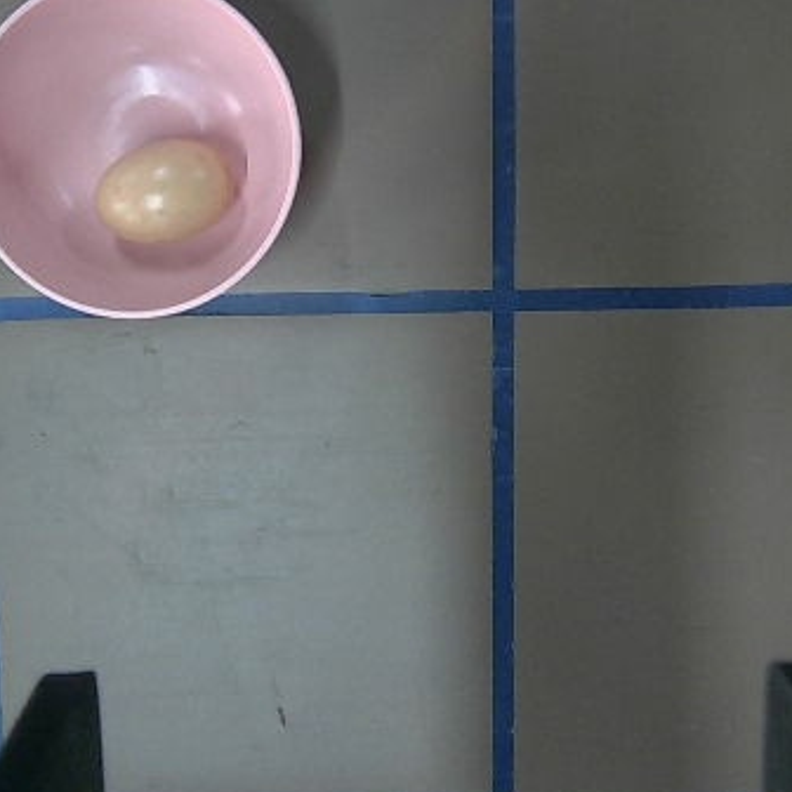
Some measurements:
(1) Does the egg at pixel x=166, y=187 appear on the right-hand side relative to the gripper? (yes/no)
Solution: No.
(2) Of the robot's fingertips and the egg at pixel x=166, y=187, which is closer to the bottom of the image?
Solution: The robot's fingertips.
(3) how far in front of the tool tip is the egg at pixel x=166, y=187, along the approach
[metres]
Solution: 0.299
